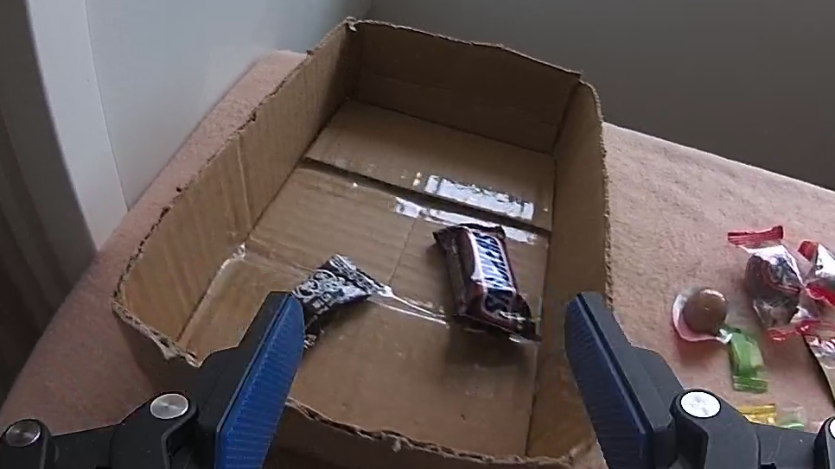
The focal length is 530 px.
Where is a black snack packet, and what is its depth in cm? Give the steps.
Position in the image: (489, 300)
Edge pixels: (452, 293), (514, 277)
Apparent size = sqrt((514 - 452)**2 + (293 - 277)**2) = 64 px
Physical size ~ 2.9 cm
Distance = focal length * physical size / apparent size = 530 * 2.9 / 64 = 24.0 cm
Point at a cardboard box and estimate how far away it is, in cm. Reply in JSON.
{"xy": [398, 132], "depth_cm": 34.2}
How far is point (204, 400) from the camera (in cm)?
7.6
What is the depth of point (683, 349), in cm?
24.6
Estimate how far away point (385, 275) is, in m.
0.251
